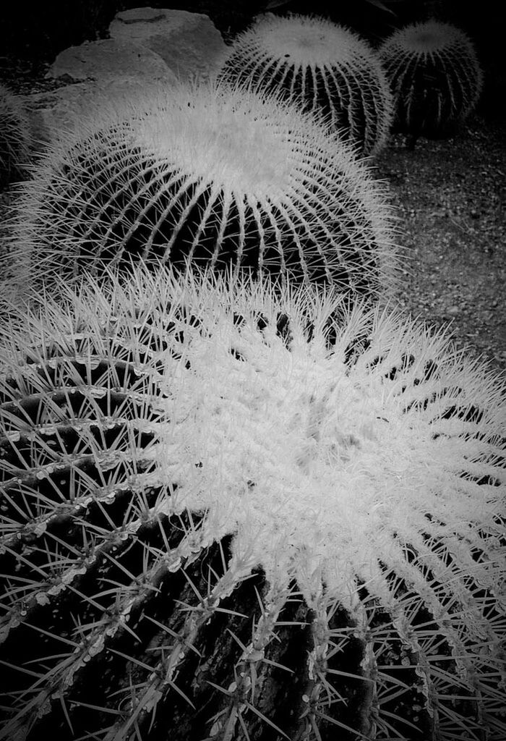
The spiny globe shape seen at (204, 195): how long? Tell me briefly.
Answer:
End to end, the spiny globe shape seen at (204, 195) spans about 1.9 ft.
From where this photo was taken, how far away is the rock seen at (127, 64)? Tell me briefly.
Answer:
The depth of the rock seen at (127, 64) is 6.1 ft.
